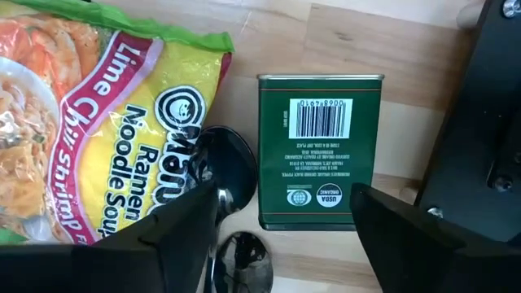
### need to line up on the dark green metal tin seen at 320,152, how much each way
1.9 centimetres right / 0.8 centimetres up

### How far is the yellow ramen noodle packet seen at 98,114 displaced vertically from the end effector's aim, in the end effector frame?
2.8 centimetres up

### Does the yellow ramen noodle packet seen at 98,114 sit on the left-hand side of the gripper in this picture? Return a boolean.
True

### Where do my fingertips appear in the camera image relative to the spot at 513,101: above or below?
Below

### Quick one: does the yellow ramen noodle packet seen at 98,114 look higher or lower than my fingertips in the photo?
Higher

